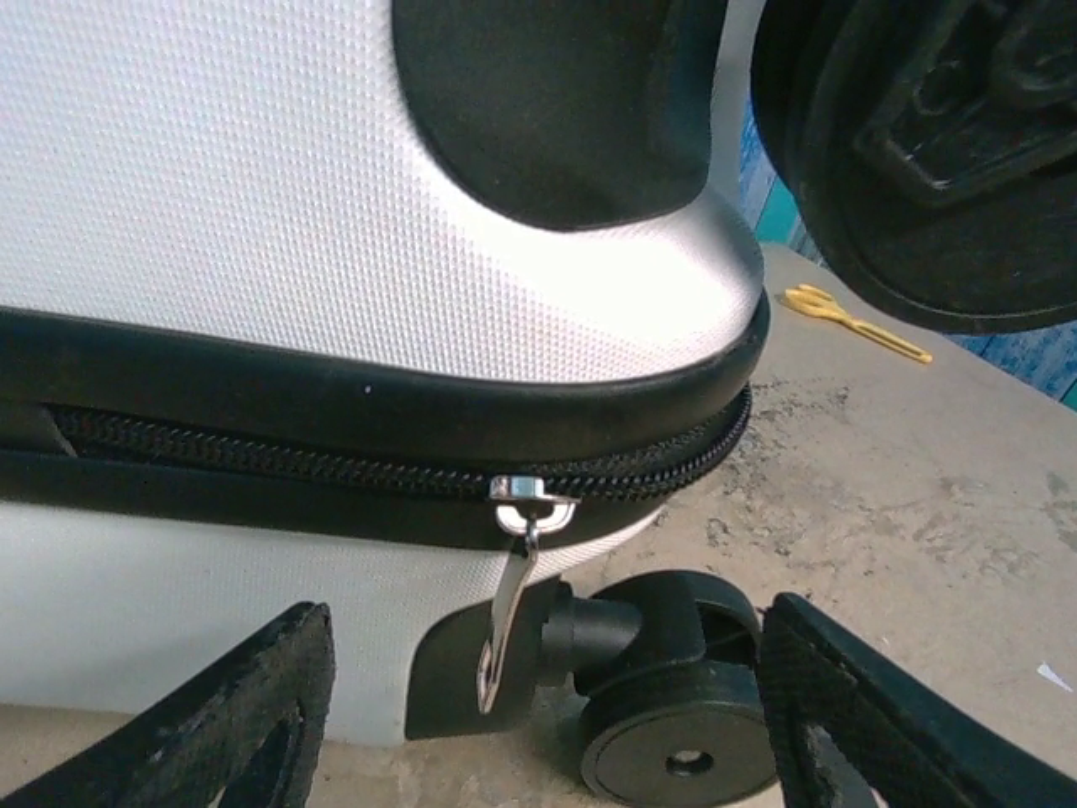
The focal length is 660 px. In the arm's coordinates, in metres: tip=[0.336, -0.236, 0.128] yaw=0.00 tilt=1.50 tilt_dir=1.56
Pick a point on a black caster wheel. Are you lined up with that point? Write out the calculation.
Black caster wheel: at (687, 744)
Spot straight below the gripper: below the image
Offset right in the image ≈ 0.054 m
Offset up in the image ≈ 0.033 m
Image right, in the arm's axes = (cos(yaw), sin(yaw)) = (cos(0.00), sin(0.00)) = (1.000, 0.000)
Image up, in the arm's axes = (-sin(yaw), cos(yaw)) = (0.000, 1.000)
Move = offset right × image right + offset up × image up = 0.054 × (1.000, 0.000) + 0.033 × (0.000, 1.000) = (0.054, 0.033) m
Goal = tip + move = (0.336, -0.236) + (0.054, 0.033) = (0.390, -0.203) m
Distance to move = √(0.054² + 0.033²) = 0.063 m
Lined up (within 0.02 m)? 0.063 ≥ 0.02, so no
